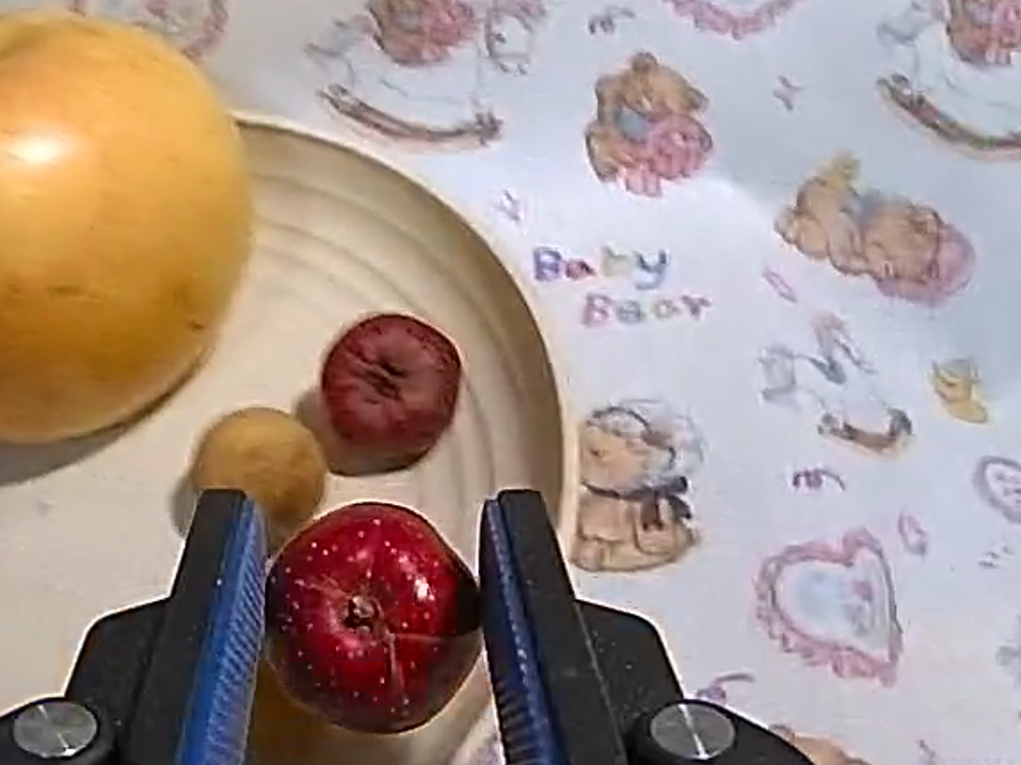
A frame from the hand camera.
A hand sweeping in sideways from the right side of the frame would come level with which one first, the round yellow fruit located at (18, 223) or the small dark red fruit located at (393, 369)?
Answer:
the small dark red fruit
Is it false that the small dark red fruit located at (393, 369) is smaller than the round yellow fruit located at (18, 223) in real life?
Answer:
no
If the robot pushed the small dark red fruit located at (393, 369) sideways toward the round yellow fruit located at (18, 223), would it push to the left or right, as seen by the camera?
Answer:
left
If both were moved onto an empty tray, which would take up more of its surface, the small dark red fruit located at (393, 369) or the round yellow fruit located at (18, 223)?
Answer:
the round yellow fruit
